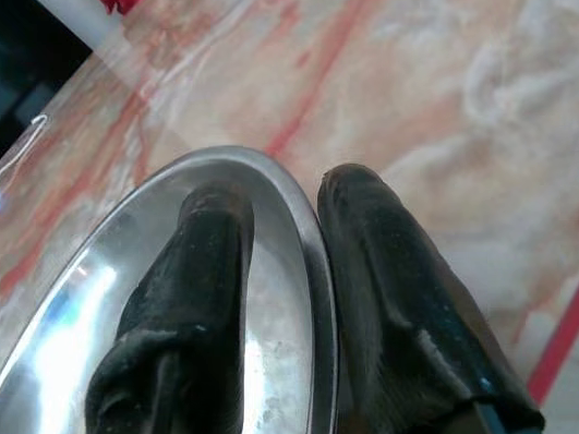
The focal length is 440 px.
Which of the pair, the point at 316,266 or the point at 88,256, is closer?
the point at 316,266

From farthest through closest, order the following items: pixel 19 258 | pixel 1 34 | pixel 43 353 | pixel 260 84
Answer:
pixel 1 34 > pixel 19 258 > pixel 260 84 > pixel 43 353

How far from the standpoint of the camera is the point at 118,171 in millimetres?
374

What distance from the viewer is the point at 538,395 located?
4.08 inches

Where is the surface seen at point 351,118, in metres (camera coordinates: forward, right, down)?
(0.209, 0.029, -0.046)

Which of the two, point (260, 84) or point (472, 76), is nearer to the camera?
point (472, 76)

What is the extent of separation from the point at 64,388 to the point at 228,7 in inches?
15.07

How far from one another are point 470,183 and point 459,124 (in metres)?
0.03

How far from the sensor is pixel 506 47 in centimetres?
17.5

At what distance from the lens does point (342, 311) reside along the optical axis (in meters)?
0.08

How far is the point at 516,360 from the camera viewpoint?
110 mm

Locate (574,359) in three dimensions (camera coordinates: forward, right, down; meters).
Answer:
(0.104, 0.067, 0.033)

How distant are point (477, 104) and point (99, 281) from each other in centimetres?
18.0

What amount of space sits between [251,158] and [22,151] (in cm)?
69.4

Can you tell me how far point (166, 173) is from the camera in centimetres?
18.4

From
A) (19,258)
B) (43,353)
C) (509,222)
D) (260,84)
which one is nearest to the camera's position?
(509,222)

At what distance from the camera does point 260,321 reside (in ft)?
0.49

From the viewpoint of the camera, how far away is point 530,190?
135 millimetres

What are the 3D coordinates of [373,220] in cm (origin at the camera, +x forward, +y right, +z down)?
(7.6, 1.4, 0.1)

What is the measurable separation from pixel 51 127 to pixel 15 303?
1.368 ft

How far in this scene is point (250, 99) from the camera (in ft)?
0.94

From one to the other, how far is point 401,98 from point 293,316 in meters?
0.11

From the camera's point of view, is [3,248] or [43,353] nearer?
[43,353]
